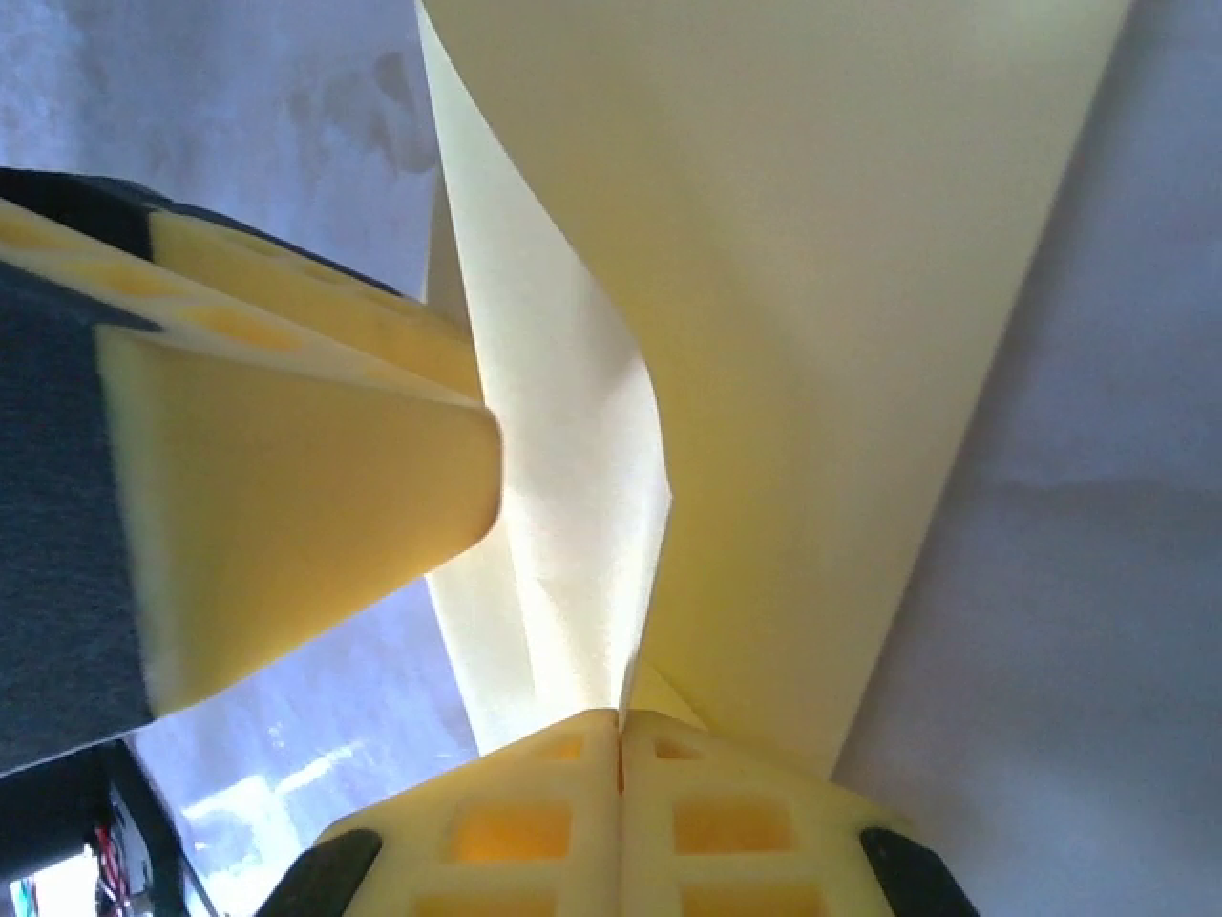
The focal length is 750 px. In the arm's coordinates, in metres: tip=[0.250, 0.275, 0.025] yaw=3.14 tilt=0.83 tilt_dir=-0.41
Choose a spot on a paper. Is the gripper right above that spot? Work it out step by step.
Paper: at (804, 191)
Going straight down, the gripper lands at: (690, 711)
Offset right in the picture: about 0.016 m
Offset up in the picture: about 0.066 m
Picture right, in the arm's axes = (cos(yaw), sin(yaw)) = (cos(3.14), sin(3.14)) = (-1.000, 0.002)
Picture up, in the arm's axes = (-sin(yaw), cos(yaw)) = (-0.002, -1.000)
Move = offset right * picture right + offset up * picture up = 0.016 * (-1.000, 0.002) + 0.066 * (-0.002, -1.000) = (-0.016, -0.066) m
New position = tip + move = (0.250, 0.275) + (-0.016, -0.066) = (0.234, 0.209) m
Length of the move = sqrt((-0.016)^2 + (-0.066)^2) = 0.068 m
Lined up (within 0.02 m)? 0.068 >= 0.02, so no
